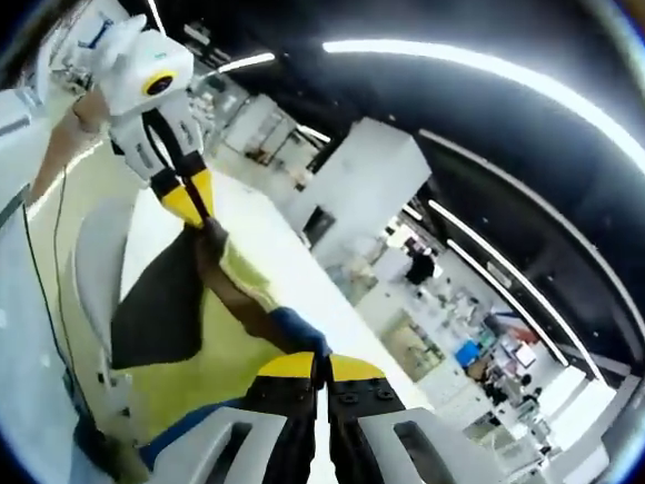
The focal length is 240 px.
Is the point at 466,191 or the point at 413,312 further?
the point at 466,191

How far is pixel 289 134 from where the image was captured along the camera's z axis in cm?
632.4

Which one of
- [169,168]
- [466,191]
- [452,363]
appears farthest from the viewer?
[466,191]

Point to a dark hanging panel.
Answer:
(162,304)

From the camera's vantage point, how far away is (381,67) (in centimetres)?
221.3

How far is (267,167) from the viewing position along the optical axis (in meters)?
6.576

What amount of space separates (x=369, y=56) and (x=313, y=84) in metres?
1.843

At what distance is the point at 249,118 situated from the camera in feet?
20.420

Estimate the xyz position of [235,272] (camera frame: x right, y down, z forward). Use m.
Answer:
(-0.070, 0.024, 0.179)

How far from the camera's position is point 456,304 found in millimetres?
5139

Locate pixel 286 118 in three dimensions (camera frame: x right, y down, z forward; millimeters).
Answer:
(-1069, -3668, 6269)

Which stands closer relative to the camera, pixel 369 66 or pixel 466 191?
pixel 369 66

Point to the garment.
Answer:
[224,349]

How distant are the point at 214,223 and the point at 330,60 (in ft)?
11.770

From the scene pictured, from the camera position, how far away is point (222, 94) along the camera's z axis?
5.803 meters

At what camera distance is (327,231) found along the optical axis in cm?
321.8

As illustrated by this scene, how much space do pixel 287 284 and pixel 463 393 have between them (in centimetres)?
212.4

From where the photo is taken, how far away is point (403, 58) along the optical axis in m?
1.840

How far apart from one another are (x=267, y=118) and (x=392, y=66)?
508.1 cm
